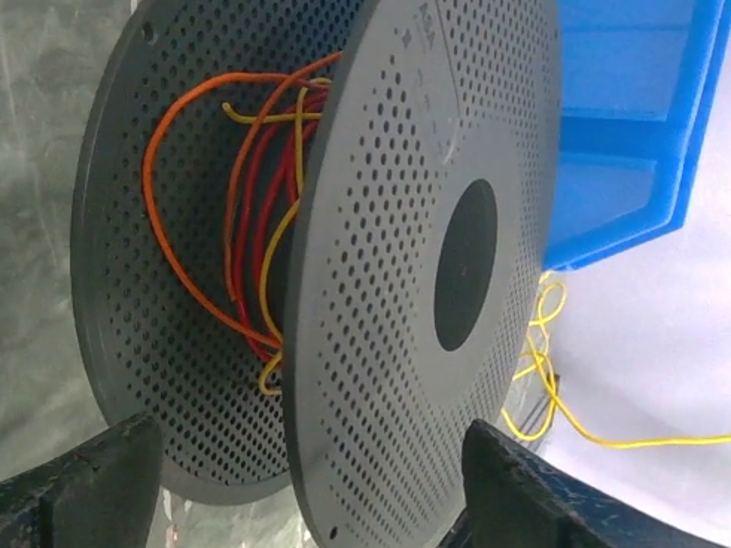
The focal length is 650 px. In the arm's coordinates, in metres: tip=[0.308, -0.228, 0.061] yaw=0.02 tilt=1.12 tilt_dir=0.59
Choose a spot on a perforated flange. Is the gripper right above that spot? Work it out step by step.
Perforated flange: at (428, 200)
Going straight down, the gripper lands at: (310, 427)
Gap right in the image ~ 0.041 m
Gap up in the image ~ 0.048 m
Image right, in the arm's axes = (cos(yaw), sin(yaw)) = (cos(0.02), sin(0.02)) = (1.000, 0.020)
Image up, in the arm's axes = (-sin(yaw), cos(yaw)) = (-0.020, 1.000)
Move = gap right * image right + gap up * image up = 0.041 * (1.000, 0.020) + 0.048 * (-0.020, 1.000) = (0.040, 0.049) m
Target = tip + move = (0.308, -0.228) + (0.040, 0.049) = (0.348, -0.179) m
Distance to move = sqrt(0.040**2 + 0.049**2) = 0.063 m
Lined up (within 0.02 m)? 0.063 >= 0.02, so no
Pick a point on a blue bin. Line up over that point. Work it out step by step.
Blue bin: at (642, 36)
Going straight down, the gripper lands at: (310, 427)
Gap right in the image ~ 0.206 m
Gap up in the image ~ 0.097 m
Image right, in the arm's axes = (cos(yaw), sin(yaw)) = (cos(0.02), sin(0.02)) = (1.000, 0.020)
Image up, in the arm's axes = (-sin(yaw), cos(yaw)) = (-0.020, 1.000)
Move = gap right * image right + gap up * image up = 0.206 * (1.000, 0.020) + 0.097 * (-0.020, 1.000) = (0.204, 0.101) m
Target = tip + move = (0.308, -0.228) + (0.204, 0.101) = (0.512, -0.127) m
Distance to move = sqrt(0.204**2 + 0.101**2) = 0.228 m
Lined up before the move (within 0.02 m)? 0.228 >= 0.02, so no
